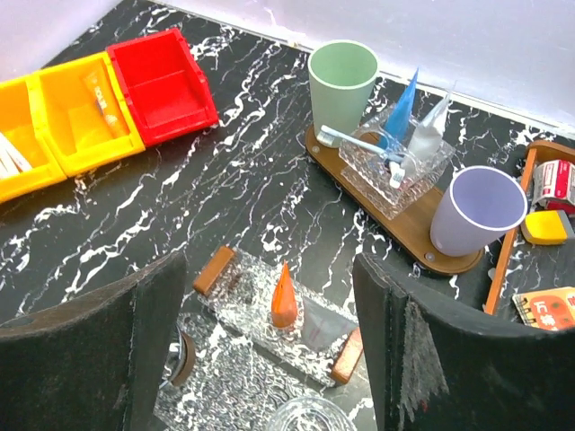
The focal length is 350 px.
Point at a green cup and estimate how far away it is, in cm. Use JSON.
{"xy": [342, 66], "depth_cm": 46.6}
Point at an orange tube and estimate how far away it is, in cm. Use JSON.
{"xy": [94, 81], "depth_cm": 56.6}
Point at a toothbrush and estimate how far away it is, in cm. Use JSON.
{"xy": [328, 134], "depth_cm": 38.7}
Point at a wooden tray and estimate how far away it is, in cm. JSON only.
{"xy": [410, 226], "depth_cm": 46.6}
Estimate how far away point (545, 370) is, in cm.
4.7
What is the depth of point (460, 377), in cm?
6.3
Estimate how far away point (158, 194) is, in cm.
53.1
